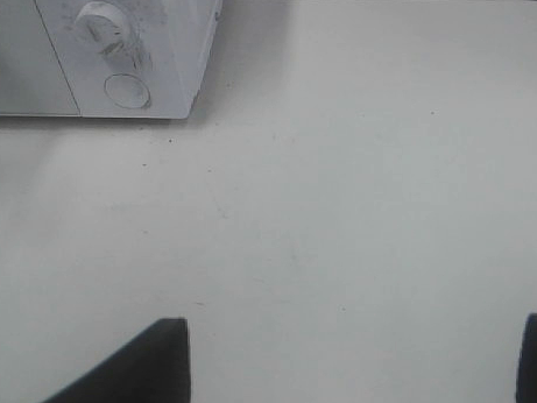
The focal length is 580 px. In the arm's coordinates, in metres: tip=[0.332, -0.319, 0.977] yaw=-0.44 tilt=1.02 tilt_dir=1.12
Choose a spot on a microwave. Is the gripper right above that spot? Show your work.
Microwave: at (51, 55)
Where the gripper would land: below the picture
Offset right in the picture ≈ -0.228 m
Offset up in the picture ≈ 0.330 m
Picture right, in the arm's axes = (cos(yaw), sin(yaw)) = (cos(-0.44), sin(-0.44)) = (0.905, -0.426)
Picture up, in the arm's axes = (-sin(yaw), cos(yaw)) = (0.426, 0.905)
Move = offset right · picture right + offset up · picture up = -0.228 · (0.905, -0.426) + 0.330 · (0.426, 0.905) = (-0.066, 0.396) m
New position = tip + move = (0.332, -0.319) + (-0.066, 0.396) = (0.266, 0.077) m
Length of the move = √((-0.066)² + 0.396²) = 0.401 m
Lined up (within 0.02 m)? 0.401 ≥ 0.02, so no
